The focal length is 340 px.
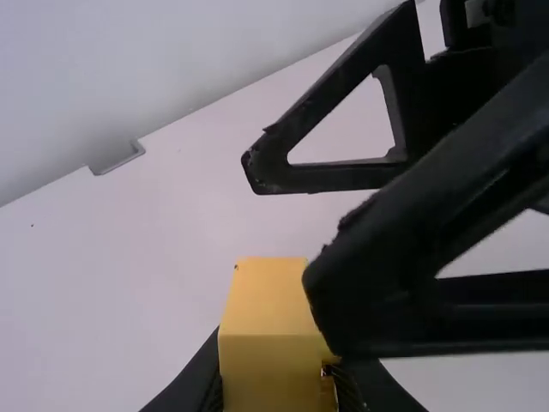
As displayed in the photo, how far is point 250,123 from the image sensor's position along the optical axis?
1.451 feet

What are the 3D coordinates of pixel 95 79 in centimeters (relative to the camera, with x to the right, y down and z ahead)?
(-21.1, -14.7, 37.6)

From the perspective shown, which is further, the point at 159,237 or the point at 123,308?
the point at 159,237

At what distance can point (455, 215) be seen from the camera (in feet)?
0.140

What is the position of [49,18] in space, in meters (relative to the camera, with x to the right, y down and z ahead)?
(-0.224, -0.183, 0.319)

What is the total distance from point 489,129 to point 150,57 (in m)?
0.441

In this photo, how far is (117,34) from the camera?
365mm

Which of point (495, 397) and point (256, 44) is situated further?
point (256, 44)

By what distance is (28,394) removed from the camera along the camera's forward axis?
24.6 cm

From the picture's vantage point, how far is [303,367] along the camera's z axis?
0.203ft

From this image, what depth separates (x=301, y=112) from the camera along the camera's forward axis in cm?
11.0

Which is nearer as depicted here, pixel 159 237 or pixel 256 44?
pixel 159 237

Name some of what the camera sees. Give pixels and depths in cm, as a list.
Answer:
- yellow block [273,344]: 6.0 cm

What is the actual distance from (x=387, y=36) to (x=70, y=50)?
36.4 centimetres

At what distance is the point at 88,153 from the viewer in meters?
0.419

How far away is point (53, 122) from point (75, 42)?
0.298 ft

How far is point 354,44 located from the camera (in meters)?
0.116

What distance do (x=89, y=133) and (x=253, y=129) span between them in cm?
20.1
